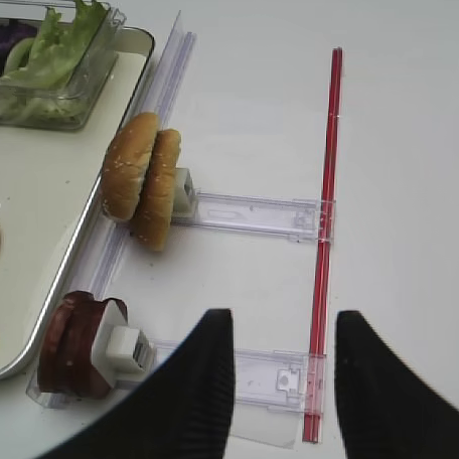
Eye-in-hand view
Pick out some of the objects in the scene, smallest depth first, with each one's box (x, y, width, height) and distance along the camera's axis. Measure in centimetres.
1. bread bun: [101, 113, 58, 108], 31.3 cm
2. bread bun: [131, 129, 50, 123], 33.9 cm
3. red rod: [303, 47, 39, 396], 35.0 cm

